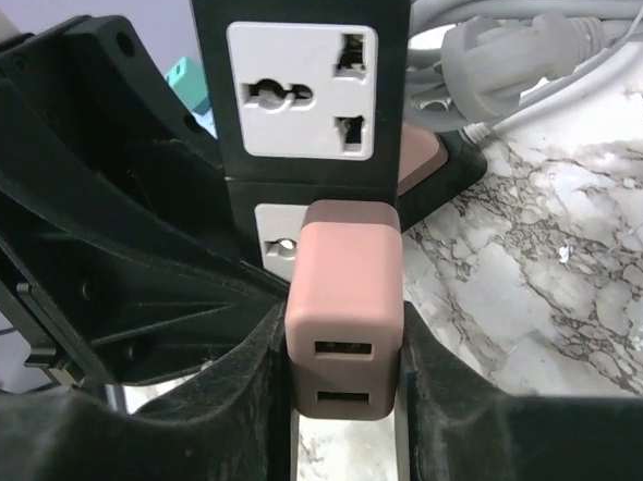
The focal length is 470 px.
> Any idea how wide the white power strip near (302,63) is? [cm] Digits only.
3.2
